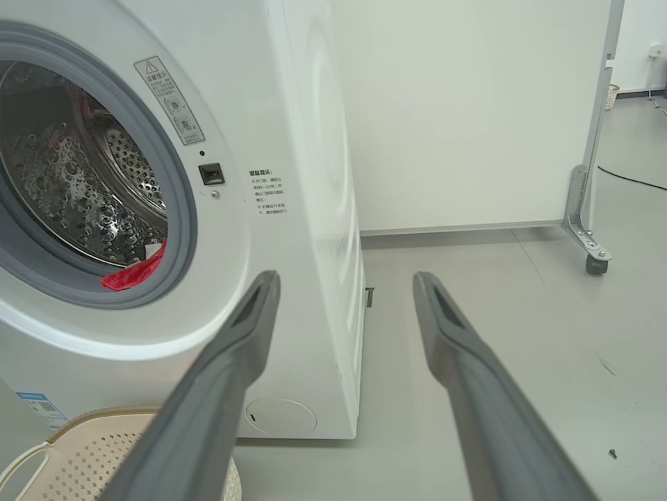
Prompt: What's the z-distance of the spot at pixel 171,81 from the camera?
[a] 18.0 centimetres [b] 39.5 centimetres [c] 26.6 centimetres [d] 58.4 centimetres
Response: c

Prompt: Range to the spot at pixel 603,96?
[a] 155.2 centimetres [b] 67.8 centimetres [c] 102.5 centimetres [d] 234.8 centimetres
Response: b

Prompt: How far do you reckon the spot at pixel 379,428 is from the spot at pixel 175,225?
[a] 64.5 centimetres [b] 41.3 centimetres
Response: b

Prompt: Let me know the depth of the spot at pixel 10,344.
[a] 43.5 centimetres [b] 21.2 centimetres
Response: a

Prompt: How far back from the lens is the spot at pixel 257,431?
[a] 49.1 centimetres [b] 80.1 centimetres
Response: a

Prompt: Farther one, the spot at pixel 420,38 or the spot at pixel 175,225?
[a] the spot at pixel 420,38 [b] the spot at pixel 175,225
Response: a

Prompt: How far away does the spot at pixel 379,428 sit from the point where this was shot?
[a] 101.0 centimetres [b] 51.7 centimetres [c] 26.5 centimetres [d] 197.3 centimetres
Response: b

